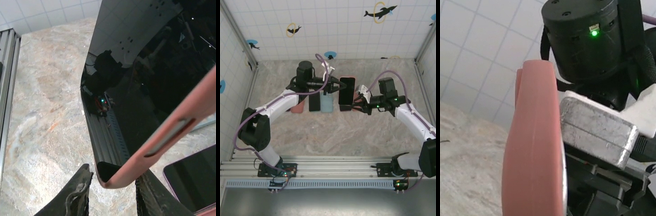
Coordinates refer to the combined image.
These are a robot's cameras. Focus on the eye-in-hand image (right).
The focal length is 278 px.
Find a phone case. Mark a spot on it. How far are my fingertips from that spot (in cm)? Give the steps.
Where the fingertips would meet: at (537, 215), depth ~ 9.6 cm
Phone case: at (535, 181), depth ~ 5.3 cm
Forward = object depth - fingertip depth = 5.3 - 9.6 = -4.3 cm
Right of the fingertips ~ -0.1 cm
Down from the fingertips ~ -2.1 cm
Distance = sqrt(forward**2 + right**2 + down**2) = sqrt((-4.3)**2 + (-0.1)**2 + (-2.1)**2) = 4.8 cm
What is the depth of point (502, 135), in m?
0.639
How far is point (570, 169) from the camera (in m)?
0.190
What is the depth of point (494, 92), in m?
0.702
